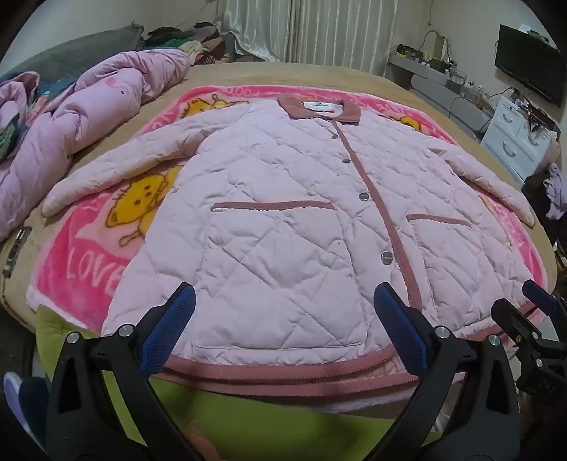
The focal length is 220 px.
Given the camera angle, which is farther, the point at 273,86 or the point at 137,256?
the point at 273,86

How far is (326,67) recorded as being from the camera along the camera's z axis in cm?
130.8

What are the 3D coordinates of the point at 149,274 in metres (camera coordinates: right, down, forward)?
(-0.126, 0.045, 0.175)

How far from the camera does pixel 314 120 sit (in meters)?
0.469

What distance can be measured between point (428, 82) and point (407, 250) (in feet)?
7.719

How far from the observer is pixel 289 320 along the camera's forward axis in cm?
16.8

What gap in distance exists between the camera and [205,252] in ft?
0.684

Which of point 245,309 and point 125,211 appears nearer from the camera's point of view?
point 245,309

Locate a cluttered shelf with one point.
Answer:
(432, 67)

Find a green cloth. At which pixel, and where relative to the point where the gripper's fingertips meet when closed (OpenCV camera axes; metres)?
(226,407), offset (-0.043, 0.103, -0.012)

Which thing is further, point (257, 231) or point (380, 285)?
point (257, 231)

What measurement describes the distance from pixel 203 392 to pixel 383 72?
330.0 cm

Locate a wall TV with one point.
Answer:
(528, 67)

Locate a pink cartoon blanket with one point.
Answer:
[85,262]

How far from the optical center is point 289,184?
0.938ft

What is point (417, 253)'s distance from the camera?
8.60 inches

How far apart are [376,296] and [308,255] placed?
10.4 cm

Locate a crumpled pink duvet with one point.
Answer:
[89, 102]

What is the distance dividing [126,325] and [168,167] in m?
0.386

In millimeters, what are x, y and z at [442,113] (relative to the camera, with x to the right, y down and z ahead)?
(1444, -1020, 1378)

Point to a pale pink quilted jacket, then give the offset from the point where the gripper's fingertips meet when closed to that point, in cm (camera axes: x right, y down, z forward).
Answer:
(283, 199), offset (0.1, -6.8, 13.2)

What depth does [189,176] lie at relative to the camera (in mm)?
292

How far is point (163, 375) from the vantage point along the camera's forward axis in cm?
12.7
